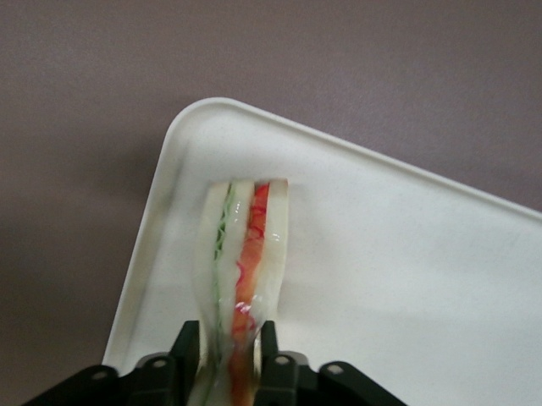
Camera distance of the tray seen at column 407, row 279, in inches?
It's about 8.9 in away.
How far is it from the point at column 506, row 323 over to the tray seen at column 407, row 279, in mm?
It's about 78 mm.
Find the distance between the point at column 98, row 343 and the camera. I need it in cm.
Its depth is about 24.0 cm.
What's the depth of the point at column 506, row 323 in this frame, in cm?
22.9 cm.
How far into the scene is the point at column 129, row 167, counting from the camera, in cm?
21.9 cm.
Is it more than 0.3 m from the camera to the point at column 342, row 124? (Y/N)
N
